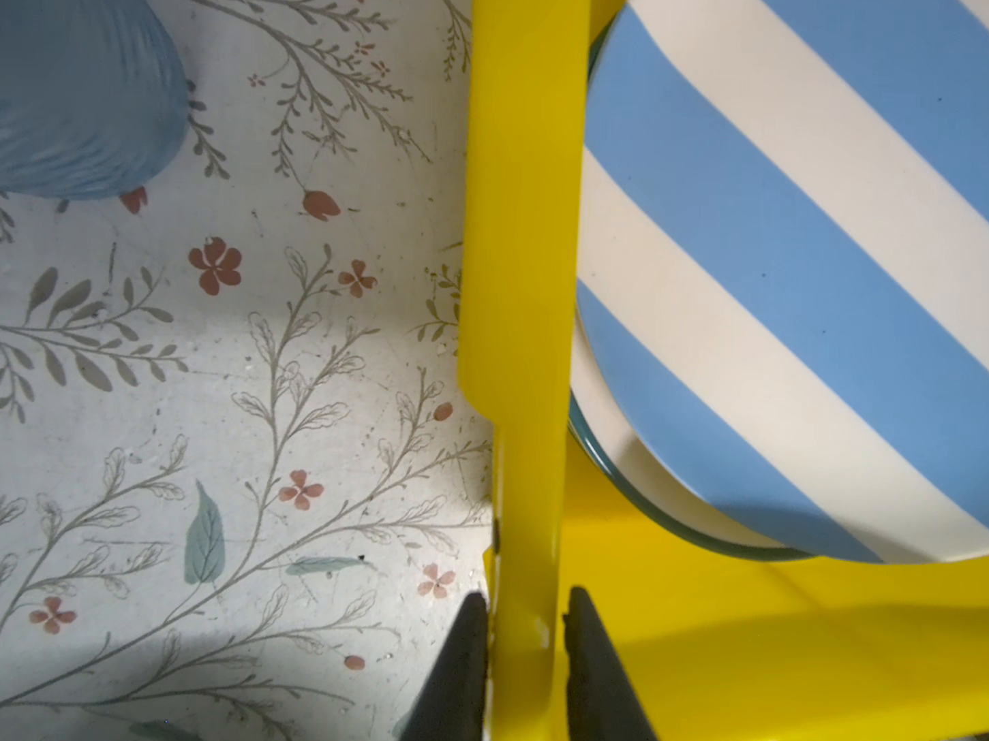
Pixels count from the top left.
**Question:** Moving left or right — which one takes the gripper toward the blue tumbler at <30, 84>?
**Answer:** left

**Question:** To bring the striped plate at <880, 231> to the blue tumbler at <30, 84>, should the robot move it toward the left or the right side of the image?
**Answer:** left

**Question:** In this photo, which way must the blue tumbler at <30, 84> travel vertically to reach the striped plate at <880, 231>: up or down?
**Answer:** down

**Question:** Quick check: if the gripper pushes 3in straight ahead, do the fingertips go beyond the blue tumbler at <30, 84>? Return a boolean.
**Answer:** True

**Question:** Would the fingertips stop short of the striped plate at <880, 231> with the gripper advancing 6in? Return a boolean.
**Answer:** False

